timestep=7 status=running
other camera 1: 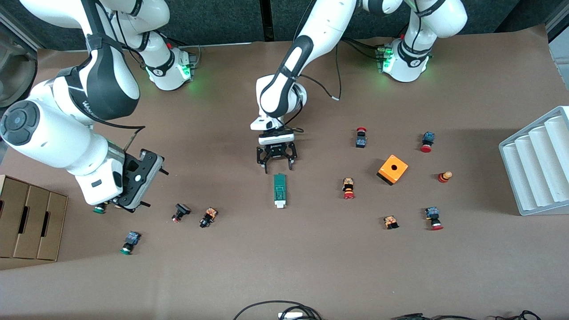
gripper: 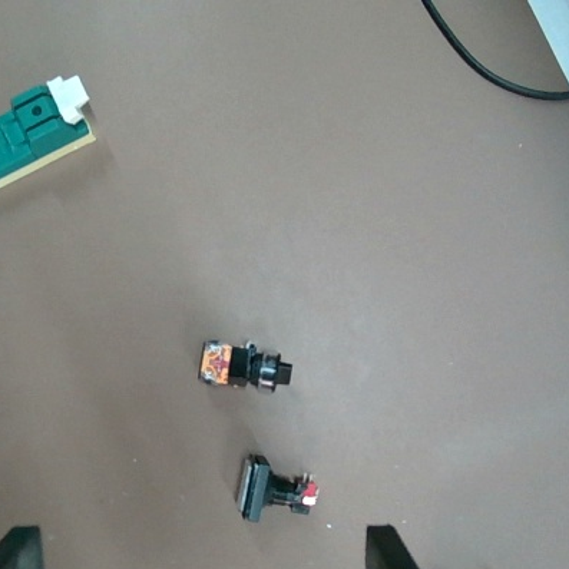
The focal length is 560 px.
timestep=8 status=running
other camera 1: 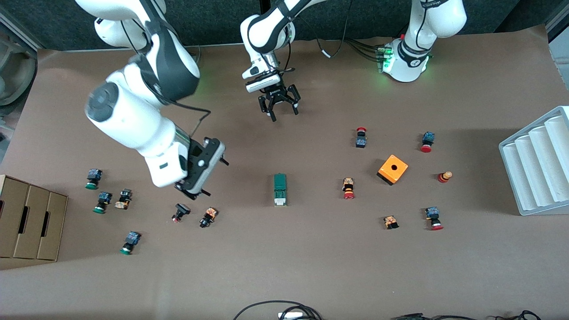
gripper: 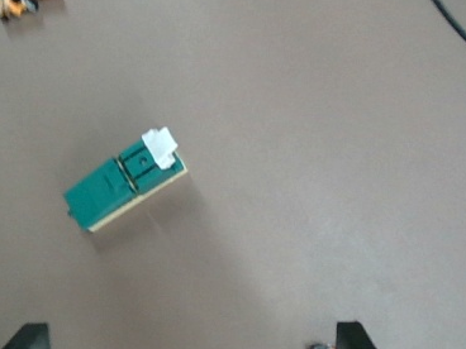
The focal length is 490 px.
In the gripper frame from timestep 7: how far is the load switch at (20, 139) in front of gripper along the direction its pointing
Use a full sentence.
Moving straight along its axis, the tool tip reaches the level of the load switch at (20, 139) after 0.338 metres.

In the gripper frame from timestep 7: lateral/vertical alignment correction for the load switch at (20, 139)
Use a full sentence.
Aligning the claw with the load switch at (20, 139) in the end effector's frame takes 0.174 metres left and 0.200 metres up.

